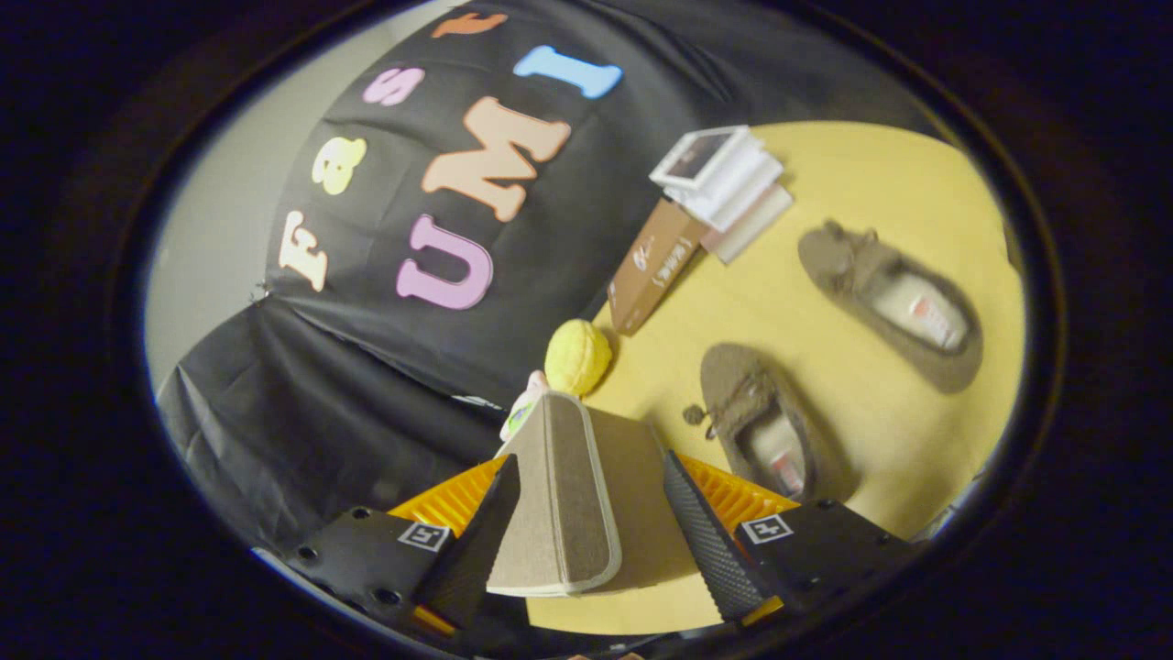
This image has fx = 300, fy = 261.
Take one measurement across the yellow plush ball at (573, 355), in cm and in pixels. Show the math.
True span ≈ 12.8 cm
Opposite edges: (549, 345), (605, 370)
Apparent span = sqrt((605 - 549)^2 + (370 - 345)^2) = 61 px
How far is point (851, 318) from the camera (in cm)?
21.8
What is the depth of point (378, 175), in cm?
66.7
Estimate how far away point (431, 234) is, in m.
0.817
